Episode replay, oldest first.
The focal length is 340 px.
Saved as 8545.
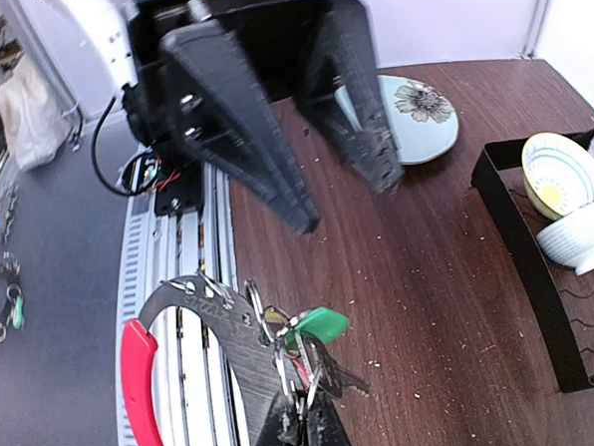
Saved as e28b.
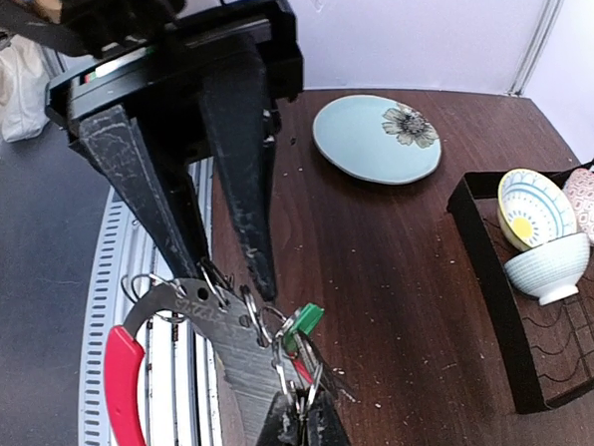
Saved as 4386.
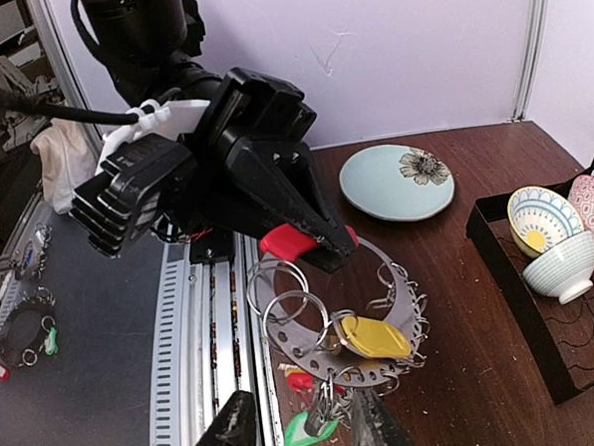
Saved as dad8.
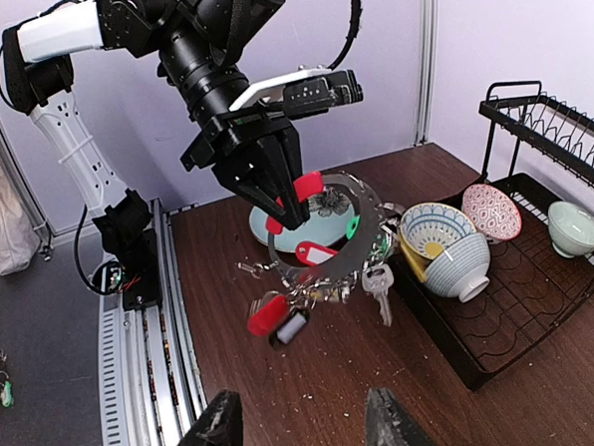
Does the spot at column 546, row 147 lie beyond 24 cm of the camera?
Yes

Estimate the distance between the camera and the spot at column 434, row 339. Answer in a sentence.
From where the picture was taken, the spot at column 434, row 339 is about 39.7 cm away.

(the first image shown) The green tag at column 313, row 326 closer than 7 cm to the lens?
No

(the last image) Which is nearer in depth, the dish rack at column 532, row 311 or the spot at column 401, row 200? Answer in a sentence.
Weighing the dish rack at column 532, row 311 against the spot at column 401, row 200 for camera distance, the nearer is the dish rack at column 532, row 311.

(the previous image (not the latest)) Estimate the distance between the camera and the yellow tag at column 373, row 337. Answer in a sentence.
The distance from the camera to the yellow tag at column 373, row 337 is 13.4 cm.

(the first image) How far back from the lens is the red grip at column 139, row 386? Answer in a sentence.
The distance from the camera to the red grip at column 139, row 386 is 11.9 cm.

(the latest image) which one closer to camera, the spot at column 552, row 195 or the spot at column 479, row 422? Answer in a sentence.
Between the spot at column 479, row 422 and the spot at column 552, row 195, the nearer to the camera turns out to be the spot at column 479, row 422.

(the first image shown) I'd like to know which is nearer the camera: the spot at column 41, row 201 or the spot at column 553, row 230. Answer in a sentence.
Out of the spot at column 41, row 201 and the spot at column 553, row 230, closest to the camera is the spot at column 553, row 230.

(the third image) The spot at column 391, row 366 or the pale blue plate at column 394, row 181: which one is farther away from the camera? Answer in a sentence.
Of the two, the spot at column 391, row 366 and the pale blue plate at column 394, row 181, the farther is the pale blue plate at column 394, row 181.

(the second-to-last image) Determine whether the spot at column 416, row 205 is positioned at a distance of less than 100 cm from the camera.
Yes

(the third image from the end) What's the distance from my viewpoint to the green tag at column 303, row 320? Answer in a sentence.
The depth of the green tag at column 303, row 320 is 10.3 cm.

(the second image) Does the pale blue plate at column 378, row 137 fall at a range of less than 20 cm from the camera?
No

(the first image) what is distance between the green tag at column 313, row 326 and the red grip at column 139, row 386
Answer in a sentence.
The estimated distance from the red grip at column 139, row 386 to the green tag at column 313, row 326 is 8.0 cm.

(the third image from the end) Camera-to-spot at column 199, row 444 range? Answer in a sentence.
Measured from the camera, the spot at column 199, row 444 is 26.6 cm away.

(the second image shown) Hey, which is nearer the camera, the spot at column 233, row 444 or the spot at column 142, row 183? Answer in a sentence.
Between the spot at column 233, row 444 and the spot at column 142, row 183, the one that comes first in depth is the spot at column 142, row 183.

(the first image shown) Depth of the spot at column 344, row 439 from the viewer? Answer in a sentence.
As far as I can tell, the spot at column 344, row 439 is 6.5 cm from the camera.

